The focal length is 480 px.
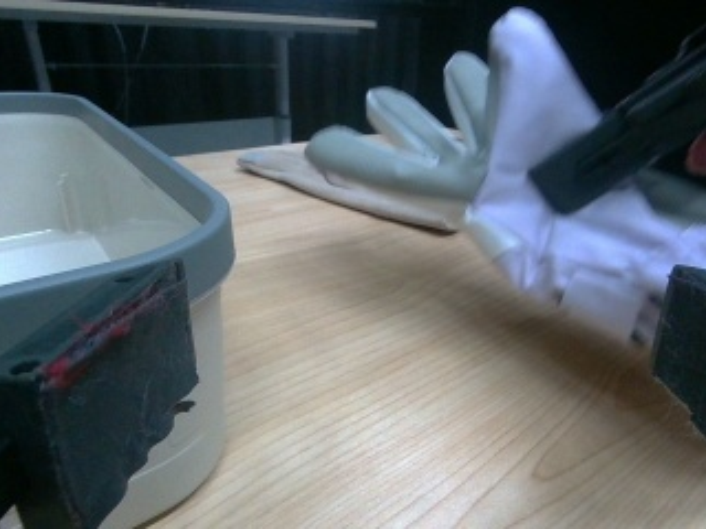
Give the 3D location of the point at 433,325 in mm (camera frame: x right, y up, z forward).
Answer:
(42, -32, 249)

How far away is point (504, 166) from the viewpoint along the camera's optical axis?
0.20 m

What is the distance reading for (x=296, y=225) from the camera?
0.36 metres

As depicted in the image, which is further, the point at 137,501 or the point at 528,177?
the point at 528,177

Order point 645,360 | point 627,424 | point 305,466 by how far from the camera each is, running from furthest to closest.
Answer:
point 645,360 → point 627,424 → point 305,466

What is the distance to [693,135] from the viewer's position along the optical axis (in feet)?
0.49

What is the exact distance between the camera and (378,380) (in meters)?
0.21

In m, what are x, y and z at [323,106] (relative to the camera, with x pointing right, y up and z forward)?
(-0.111, 0.600, 1.828)

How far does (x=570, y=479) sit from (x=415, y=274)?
15.6 centimetres

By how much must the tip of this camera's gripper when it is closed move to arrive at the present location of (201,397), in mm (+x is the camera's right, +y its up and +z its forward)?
(-59, -31, 29)

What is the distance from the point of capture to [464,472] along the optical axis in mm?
166

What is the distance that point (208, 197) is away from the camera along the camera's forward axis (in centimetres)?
14.5

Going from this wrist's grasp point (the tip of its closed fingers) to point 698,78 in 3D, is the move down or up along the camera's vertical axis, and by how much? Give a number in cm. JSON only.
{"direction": "up", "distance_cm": 6.5}

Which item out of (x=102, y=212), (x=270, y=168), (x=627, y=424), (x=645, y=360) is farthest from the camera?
(x=270, y=168)

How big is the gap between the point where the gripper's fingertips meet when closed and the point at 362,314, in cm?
14.4

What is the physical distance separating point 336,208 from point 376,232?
57 millimetres

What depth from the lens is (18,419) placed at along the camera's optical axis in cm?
5.4

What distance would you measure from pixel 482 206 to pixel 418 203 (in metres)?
0.04

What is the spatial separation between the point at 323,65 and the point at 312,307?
168.2cm

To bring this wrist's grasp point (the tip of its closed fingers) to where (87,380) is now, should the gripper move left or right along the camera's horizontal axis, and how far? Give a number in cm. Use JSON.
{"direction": "left", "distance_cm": 4.8}

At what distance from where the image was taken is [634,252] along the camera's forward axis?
181 millimetres

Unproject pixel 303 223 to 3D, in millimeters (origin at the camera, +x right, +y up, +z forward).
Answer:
(-37, 31, 366)

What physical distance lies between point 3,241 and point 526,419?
1.058 feet

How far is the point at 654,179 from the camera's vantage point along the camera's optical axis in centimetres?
19.3

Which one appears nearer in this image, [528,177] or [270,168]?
[528,177]

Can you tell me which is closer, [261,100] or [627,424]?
[627,424]

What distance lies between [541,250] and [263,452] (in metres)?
0.14
